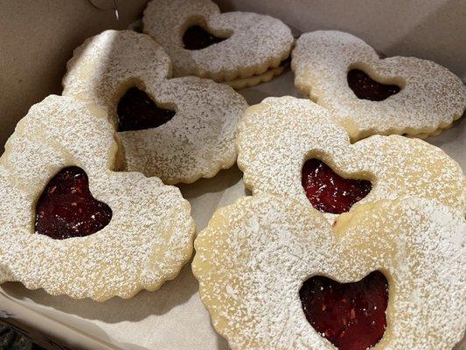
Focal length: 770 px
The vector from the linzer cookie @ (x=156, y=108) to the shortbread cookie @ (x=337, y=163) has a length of 7.7 centimeters.
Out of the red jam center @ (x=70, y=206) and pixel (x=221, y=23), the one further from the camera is pixel (x=221, y=23).
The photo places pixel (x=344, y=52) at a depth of 32.2 centimeters.
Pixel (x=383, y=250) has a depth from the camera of 25.2 centimeters.
